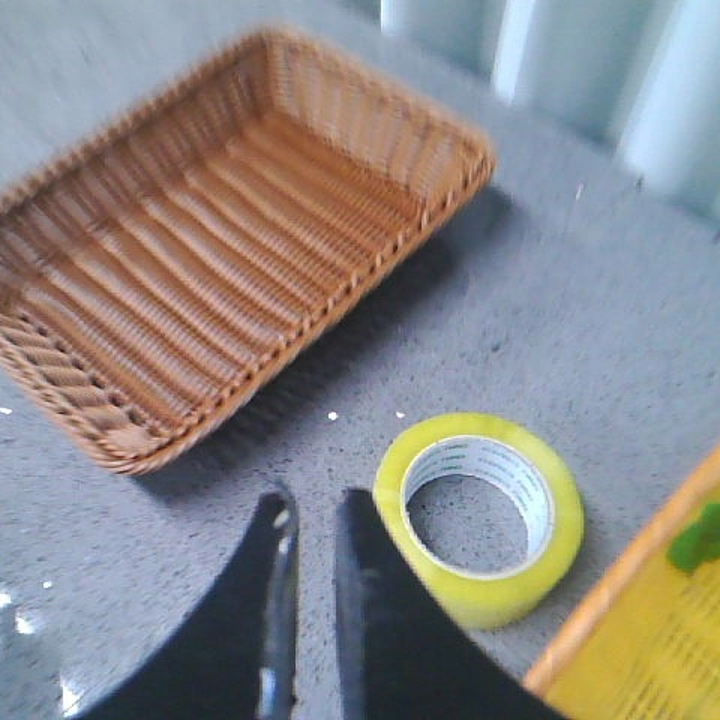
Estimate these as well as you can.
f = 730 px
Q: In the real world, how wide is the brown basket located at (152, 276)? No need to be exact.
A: About 326 millimetres
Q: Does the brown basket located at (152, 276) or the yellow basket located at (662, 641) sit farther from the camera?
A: The brown basket
